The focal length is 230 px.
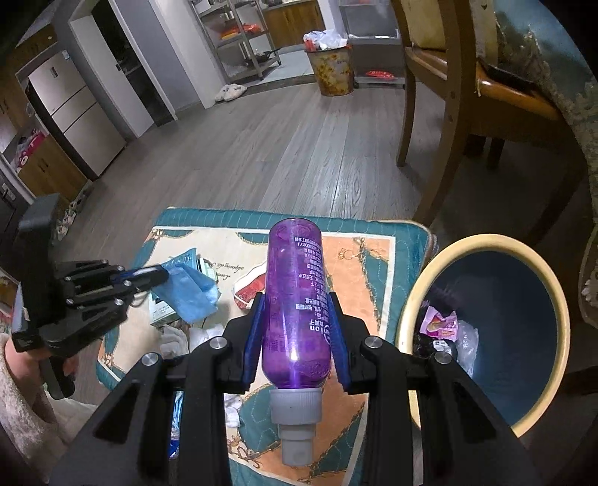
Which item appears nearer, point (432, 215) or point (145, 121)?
point (432, 215)

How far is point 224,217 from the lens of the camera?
391 mm

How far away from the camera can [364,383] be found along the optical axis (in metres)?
0.063

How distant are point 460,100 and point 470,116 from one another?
31mm

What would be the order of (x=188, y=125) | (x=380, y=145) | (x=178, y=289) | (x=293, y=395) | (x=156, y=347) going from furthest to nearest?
(x=188, y=125)
(x=380, y=145)
(x=156, y=347)
(x=178, y=289)
(x=293, y=395)

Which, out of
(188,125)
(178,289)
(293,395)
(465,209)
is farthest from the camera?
(188,125)

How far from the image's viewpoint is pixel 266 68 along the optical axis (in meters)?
1.695

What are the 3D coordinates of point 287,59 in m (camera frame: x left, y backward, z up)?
(0.104, -2.039, 2.155)

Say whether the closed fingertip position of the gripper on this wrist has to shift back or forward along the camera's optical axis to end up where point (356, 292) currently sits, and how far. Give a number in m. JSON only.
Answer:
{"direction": "forward", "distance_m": 0.134}

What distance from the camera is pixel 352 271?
11.00 inches

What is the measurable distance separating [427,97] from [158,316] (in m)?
1.429

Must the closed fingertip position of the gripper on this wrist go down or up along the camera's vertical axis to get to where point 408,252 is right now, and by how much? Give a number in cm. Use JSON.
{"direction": "up", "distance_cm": 2.6}

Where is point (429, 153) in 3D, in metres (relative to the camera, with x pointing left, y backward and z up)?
(-0.473, -0.675, 0.325)

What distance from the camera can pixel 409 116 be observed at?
0.517 meters

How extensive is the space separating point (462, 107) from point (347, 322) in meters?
0.309

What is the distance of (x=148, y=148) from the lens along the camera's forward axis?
5.015ft

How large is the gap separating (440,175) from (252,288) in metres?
0.351

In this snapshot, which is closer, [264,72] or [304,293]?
[304,293]

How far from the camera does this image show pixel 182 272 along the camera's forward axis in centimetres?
21.5

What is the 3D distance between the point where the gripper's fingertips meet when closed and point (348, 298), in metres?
0.149

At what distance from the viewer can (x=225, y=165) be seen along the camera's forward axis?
935 millimetres

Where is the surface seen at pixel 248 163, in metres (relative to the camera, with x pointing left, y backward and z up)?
(0.197, -0.889, 0.332)

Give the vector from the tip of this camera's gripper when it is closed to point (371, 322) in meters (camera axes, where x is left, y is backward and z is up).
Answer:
(-0.083, -0.110, -0.051)

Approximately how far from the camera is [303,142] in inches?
34.51

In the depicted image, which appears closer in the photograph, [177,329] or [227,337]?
[227,337]

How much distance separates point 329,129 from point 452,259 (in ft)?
2.750

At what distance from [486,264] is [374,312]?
17.8 cm
